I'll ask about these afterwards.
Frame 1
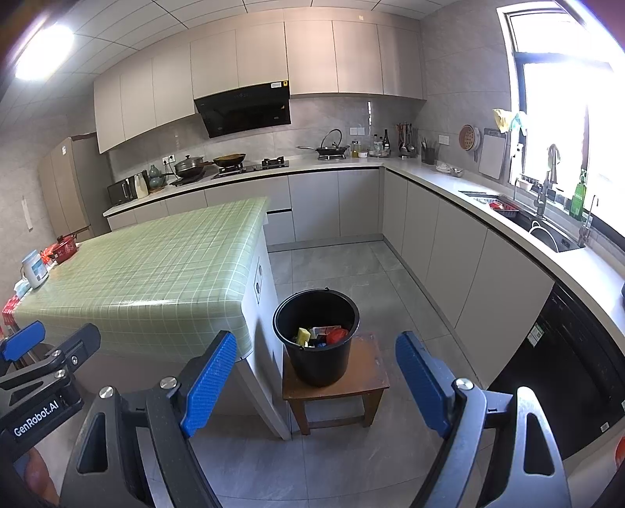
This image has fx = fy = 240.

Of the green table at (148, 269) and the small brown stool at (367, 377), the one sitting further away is the small brown stool.
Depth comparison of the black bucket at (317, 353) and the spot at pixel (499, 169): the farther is the spot at pixel (499, 169).
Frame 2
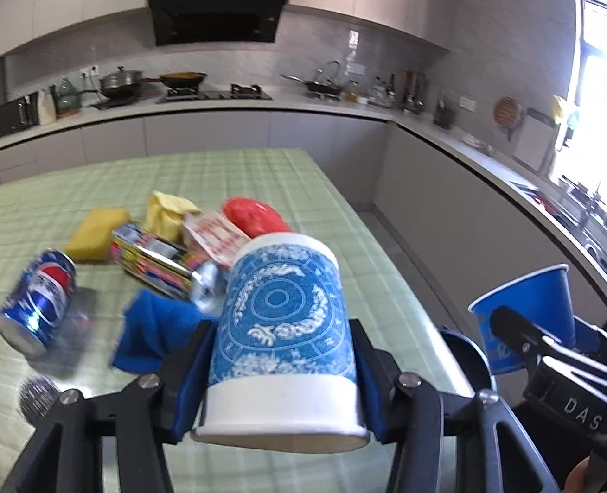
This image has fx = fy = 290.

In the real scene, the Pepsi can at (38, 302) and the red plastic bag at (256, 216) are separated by 25.4 cm, point to point.
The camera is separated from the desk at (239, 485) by 14.1 cm.
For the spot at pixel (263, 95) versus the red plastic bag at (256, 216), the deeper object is the spot at pixel (263, 95).
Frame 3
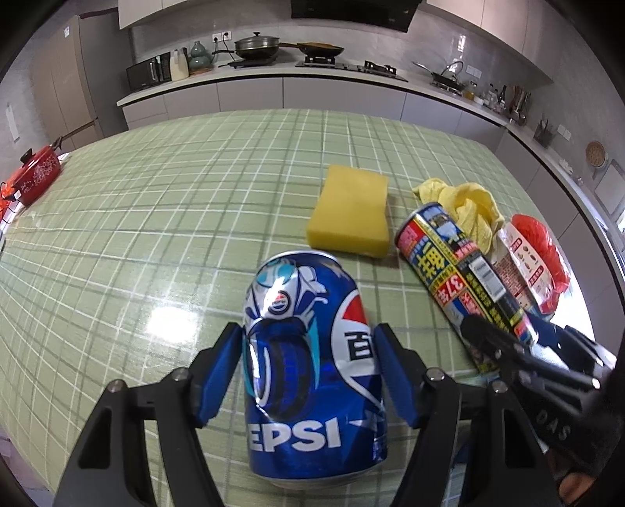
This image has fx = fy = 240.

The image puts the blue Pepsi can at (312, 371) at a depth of 8.6 cm.
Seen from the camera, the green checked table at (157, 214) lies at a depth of 21.5 cm.
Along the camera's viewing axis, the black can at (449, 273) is 14.0 cm out.
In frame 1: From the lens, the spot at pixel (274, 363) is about 84.7 cm away.
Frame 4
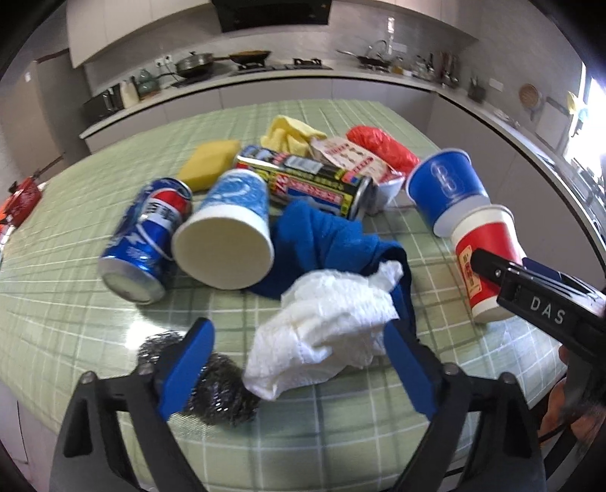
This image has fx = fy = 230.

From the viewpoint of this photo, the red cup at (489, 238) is 12.7 cm away.
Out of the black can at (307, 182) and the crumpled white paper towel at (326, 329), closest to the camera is the crumpled white paper towel.
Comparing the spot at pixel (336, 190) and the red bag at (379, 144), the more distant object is the red bag at (379, 144).
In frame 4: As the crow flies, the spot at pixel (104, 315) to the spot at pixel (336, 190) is 24.0 cm.
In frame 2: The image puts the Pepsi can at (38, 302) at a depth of 16.6 cm.
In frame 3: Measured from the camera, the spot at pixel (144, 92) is 108.0 cm away.
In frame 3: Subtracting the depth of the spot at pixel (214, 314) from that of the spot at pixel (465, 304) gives -2.6 cm.
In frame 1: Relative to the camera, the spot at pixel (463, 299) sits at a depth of 112.8 cm.
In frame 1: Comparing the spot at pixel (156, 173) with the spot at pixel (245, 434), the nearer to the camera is the spot at pixel (245, 434).
